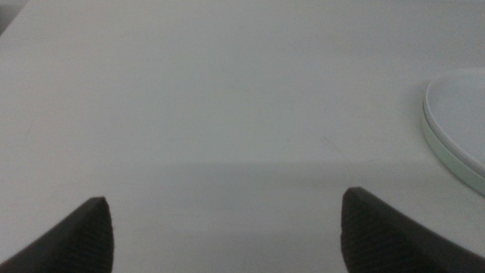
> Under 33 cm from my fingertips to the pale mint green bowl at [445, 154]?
Yes
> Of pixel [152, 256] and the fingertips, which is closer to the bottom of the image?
Pixel [152, 256]
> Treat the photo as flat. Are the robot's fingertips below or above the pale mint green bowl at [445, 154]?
Below
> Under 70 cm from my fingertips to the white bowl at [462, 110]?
Yes
